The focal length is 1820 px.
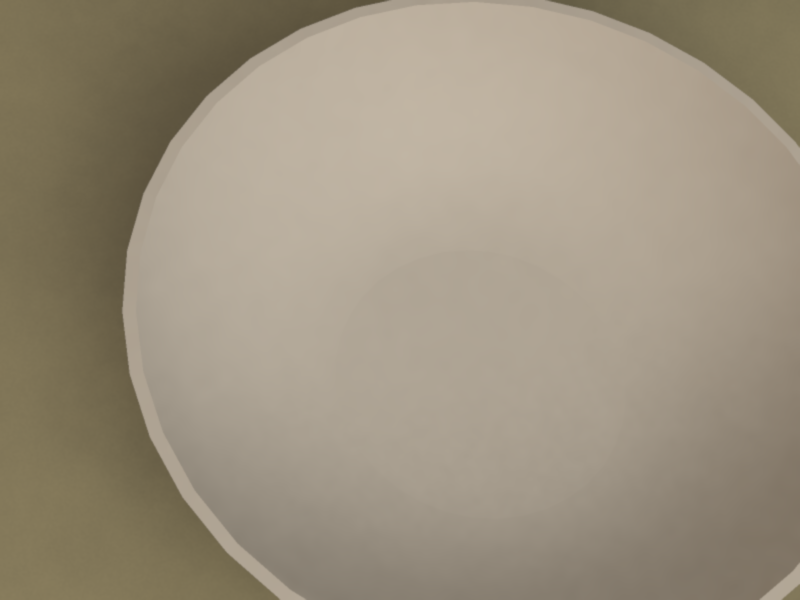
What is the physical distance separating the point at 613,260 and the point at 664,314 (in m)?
0.020

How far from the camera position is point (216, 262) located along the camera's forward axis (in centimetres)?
44.3

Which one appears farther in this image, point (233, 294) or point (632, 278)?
point (632, 278)

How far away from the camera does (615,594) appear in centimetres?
42.4

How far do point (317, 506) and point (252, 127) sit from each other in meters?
0.095

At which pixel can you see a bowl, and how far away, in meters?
[478,313], 0.466 meters

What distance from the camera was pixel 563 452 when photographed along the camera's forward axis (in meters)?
0.451

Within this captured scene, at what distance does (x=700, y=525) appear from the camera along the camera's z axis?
0.435 meters

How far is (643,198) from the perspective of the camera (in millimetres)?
475

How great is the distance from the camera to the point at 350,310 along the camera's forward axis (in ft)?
1.513

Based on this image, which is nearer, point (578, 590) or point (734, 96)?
point (578, 590)

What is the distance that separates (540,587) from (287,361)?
0.273 feet

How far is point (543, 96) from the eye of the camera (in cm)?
47.5

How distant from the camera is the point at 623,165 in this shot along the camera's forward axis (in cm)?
47.6

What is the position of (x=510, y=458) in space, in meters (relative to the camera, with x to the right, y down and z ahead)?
(0.027, 0.039, 0.449)

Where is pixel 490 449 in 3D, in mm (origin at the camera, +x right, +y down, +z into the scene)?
(22, 37, 449)

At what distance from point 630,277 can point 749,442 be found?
0.056 metres
